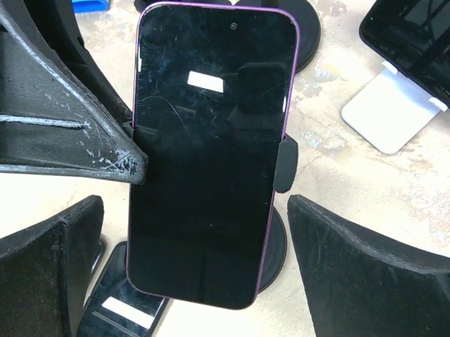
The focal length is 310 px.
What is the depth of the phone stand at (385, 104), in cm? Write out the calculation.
Actual size ~ 6.6 cm
Edges: (365, 87), (417, 132)
Size in the image = sqrt((417 - 365)**2 + (132 - 87)**2) = 69 px
Depth = focal length * actual size / size in the image = 310 * 6.6 / 69 = 29.7 cm
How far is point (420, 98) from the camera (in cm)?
30.6
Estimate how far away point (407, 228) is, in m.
0.289
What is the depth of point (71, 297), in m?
0.114
